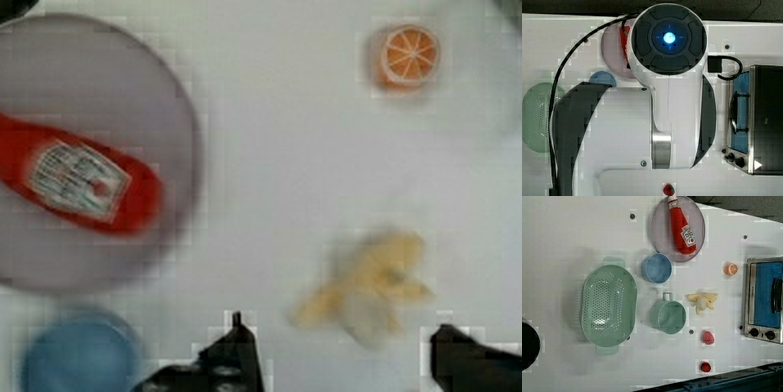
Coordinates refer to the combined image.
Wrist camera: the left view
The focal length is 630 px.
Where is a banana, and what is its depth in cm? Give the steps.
Position in the image: (369, 284)
Edge pixels: (347, 269), (403, 329)
Size in the image = sqrt((403 - 347)^2 + (329 - 269)^2) = 82 px
True size ≈ 7.6 cm
Depth = focal length * true size / size in the image = 630 * 7.6 / 82 = 58.4 cm
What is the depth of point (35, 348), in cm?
57.1
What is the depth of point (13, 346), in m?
0.578
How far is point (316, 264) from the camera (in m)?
0.585
